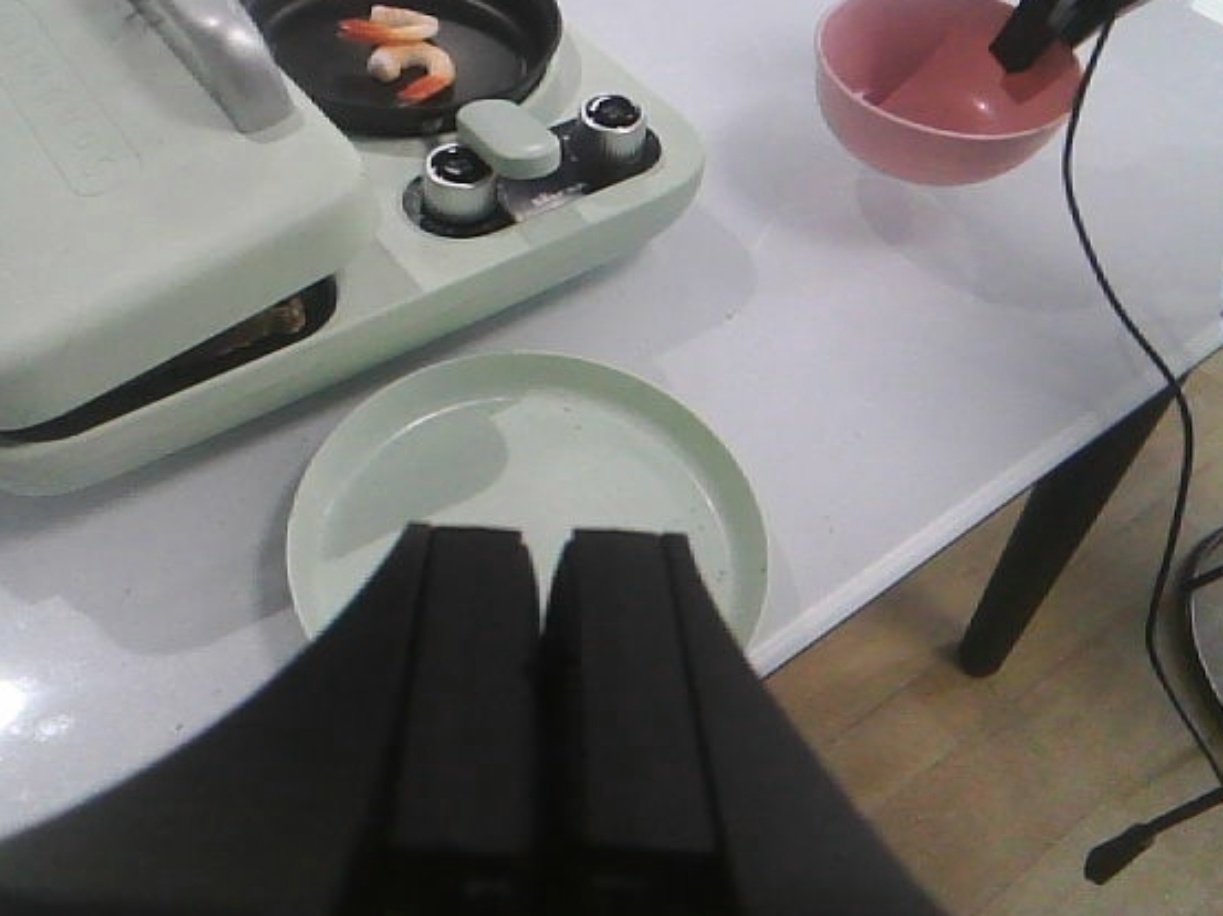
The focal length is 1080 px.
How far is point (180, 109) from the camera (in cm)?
42.4
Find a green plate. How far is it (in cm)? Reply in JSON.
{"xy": [534, 443], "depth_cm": 46.9}
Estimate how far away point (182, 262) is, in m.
0.380
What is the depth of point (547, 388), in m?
0.485
